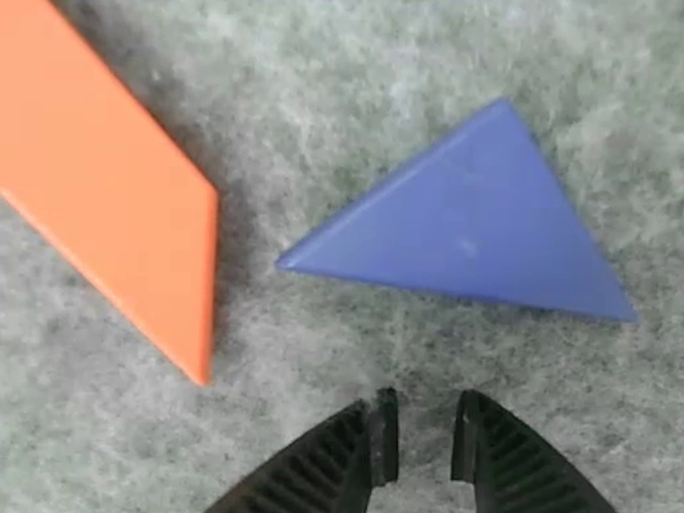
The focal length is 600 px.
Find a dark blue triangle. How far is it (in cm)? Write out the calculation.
Location: (472, 220)
Edge pixels: (456, 294), (483, 109)
Span in pixels = √((483 − 456)² + (294 − 109)²) = 187 px
Physical span ≈ 3.1 cm
Distance from the camera = focal length × physical span / span in pixels = 600 × 3.1 / 187 = 9.9 cm
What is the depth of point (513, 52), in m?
0.107
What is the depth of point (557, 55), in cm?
10.7
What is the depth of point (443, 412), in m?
0.124
